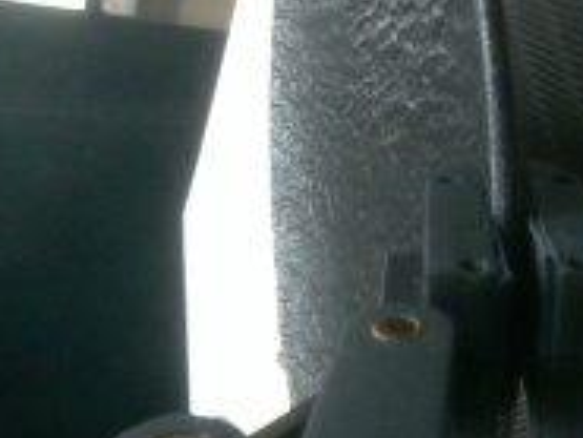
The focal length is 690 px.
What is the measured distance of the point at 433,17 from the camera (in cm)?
12.0

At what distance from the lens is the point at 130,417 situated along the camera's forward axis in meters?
1.514

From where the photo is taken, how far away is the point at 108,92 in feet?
5.658

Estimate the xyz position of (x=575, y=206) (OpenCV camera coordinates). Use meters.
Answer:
(0.036, -0.001, 0.083)

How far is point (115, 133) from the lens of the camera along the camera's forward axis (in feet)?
5.580

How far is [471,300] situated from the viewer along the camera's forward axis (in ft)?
0.249

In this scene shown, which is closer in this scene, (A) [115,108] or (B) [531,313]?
(B) [531,313]

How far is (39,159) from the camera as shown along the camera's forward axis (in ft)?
5.445

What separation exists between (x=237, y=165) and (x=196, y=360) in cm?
28.2

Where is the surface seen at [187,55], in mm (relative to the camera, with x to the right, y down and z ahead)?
(-249, -409, 1768)

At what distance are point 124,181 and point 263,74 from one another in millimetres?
1242

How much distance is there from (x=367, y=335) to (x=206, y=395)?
655mm

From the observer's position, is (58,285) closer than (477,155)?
No

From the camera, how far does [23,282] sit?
1582 millimetres

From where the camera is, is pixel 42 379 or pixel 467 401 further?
pixel 42 379

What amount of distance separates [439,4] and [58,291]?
61.45 inches

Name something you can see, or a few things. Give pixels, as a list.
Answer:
- plate (379, 61)

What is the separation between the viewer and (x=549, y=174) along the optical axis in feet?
0.299
